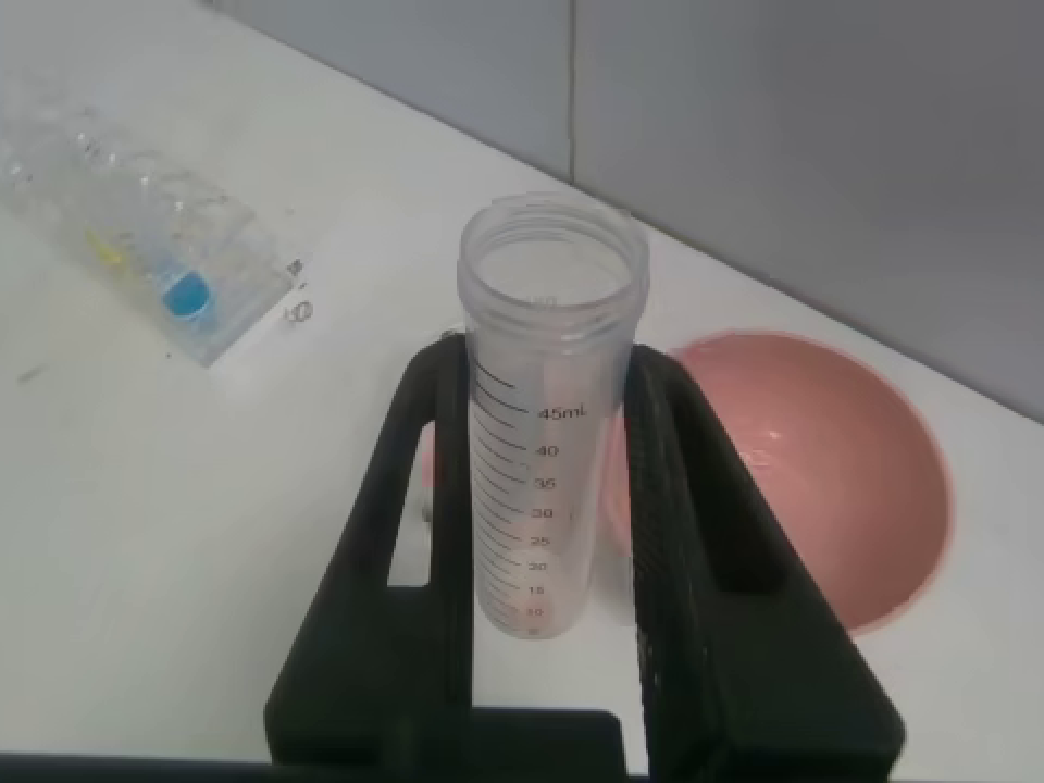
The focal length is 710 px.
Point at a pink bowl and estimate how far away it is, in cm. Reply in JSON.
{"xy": [831, 438], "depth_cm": 35.7}
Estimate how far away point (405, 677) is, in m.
0.070
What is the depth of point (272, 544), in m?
0.398
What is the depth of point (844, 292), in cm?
41.5
